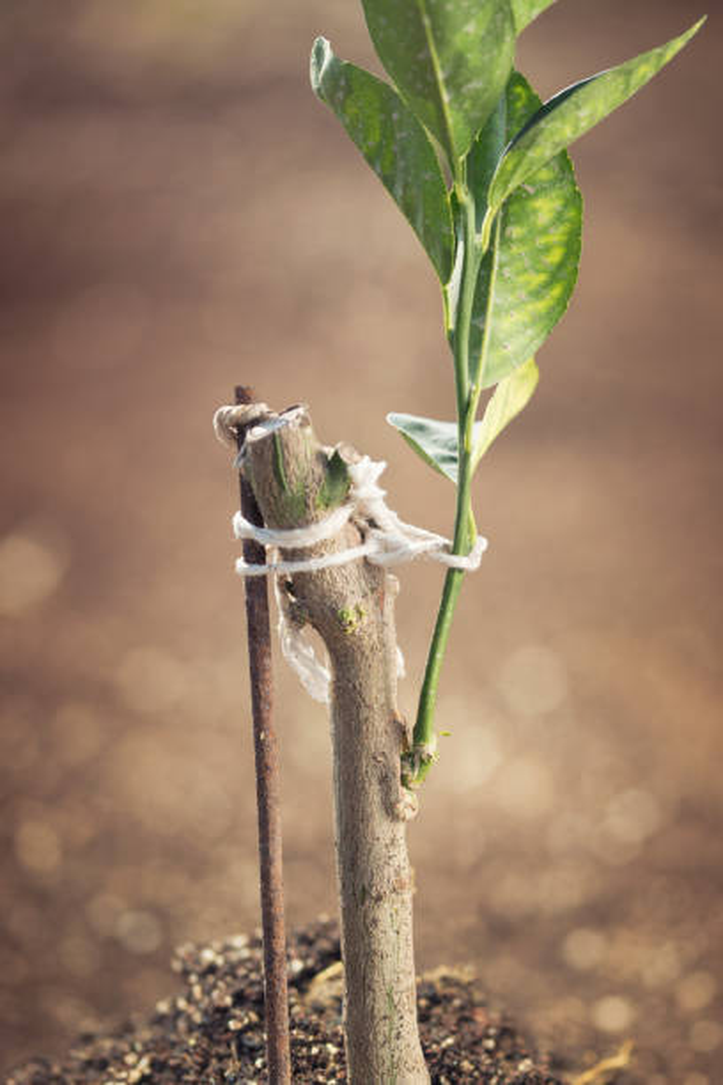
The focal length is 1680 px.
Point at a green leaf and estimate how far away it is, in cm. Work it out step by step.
Position in the image: (521, 250)
Endpoints: (511, 371), (525, 80)
Size in the image = sqrt((525 - 511)^2 + (371 - 80)^2) = 291 px
Actual size: about 6.4 cm
Depth = focal length * actual size / size in the image = 1680 * 6.4 / 291 = 36.9 cm
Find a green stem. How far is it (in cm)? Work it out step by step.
Position in the image: (463, 493)
Endpoints: (420, 780), (463, 179)
Size in the image = sqrt((463 - 420)^2 + (780 - 179)^2) = 603 px
Actual size: about 13.2 cm
Depth = focal length * actual size / size in the image = 1680 * 13.2 / 603 = 36.8 cm
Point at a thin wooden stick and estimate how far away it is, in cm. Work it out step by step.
Position in the image: (268, 791)
Endpoints: (241, 387), (284, 1084)
Size in the image = sqrt((284 - 241)^2 + (1084 - 387)^2) = 698 px
Actual size: about 15.8 cm
Depth = focal length * actual size / size in the image = 1680 * 15.8 / 698 = 38.0 cm
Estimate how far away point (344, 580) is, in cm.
36.6
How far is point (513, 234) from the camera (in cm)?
36.9
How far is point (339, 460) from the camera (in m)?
0.358
